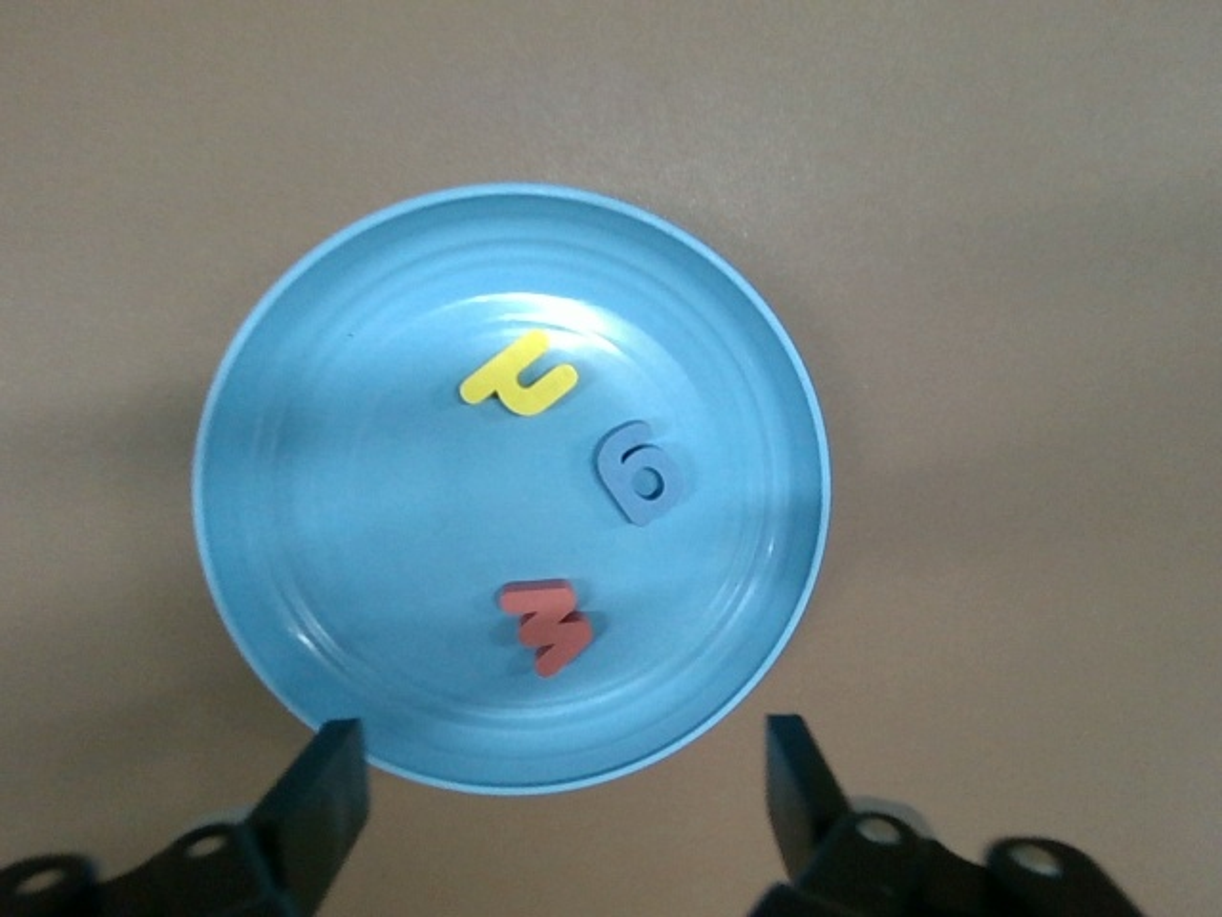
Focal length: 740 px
<question>If you rescaled a life-size picture of the red zigzag letter near (554, 625) to the real size of the blue plate near (371, 505), would it get smaller?</question>
<answer>No.</answer>
<question>After setting the jaws for the red zigzag letter near (554, 625) and then reaching for the blue plate near (371, 505), is the jaw gap too wide or too narrow?</question>
<answer>Too narrow.</answer>
